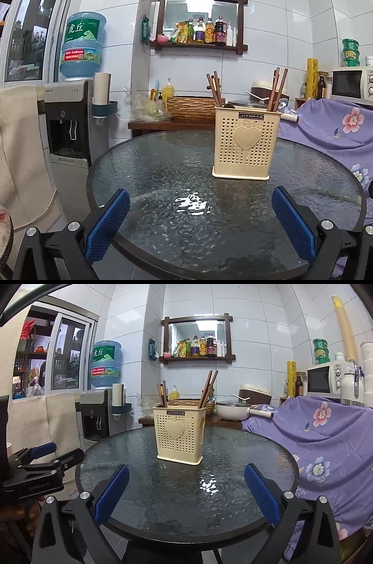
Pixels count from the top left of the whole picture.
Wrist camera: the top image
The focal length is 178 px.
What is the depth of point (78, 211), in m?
0.88
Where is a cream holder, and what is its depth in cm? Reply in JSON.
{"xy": [245, 142], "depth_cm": 36.5}
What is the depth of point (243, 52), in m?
1.33
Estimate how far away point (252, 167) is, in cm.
38.0
